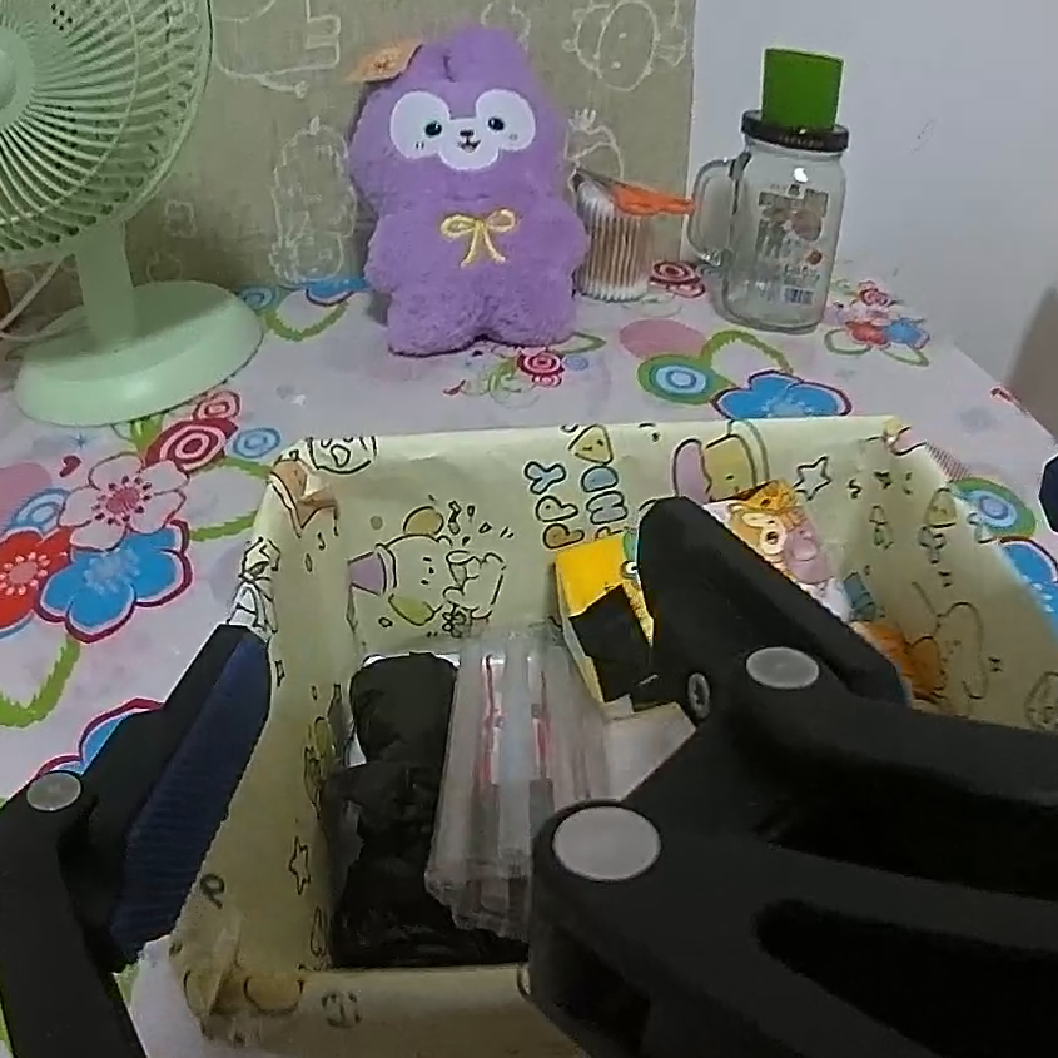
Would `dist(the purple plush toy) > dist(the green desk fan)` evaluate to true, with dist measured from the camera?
yes
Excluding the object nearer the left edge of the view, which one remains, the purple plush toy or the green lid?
the green lid
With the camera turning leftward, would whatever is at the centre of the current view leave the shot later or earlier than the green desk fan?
earlier
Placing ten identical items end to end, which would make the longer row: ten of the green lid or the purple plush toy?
the purple plush toy
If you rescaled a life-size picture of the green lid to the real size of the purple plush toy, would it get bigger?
yes
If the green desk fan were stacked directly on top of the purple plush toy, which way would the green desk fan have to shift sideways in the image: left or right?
right
